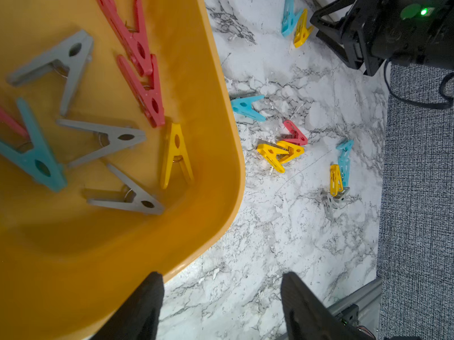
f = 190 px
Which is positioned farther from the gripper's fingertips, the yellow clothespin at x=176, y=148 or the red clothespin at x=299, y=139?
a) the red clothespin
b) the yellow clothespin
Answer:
a)
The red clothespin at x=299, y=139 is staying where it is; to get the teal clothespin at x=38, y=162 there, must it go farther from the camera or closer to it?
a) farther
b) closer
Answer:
a)
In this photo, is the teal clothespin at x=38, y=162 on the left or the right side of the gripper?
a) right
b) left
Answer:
b)
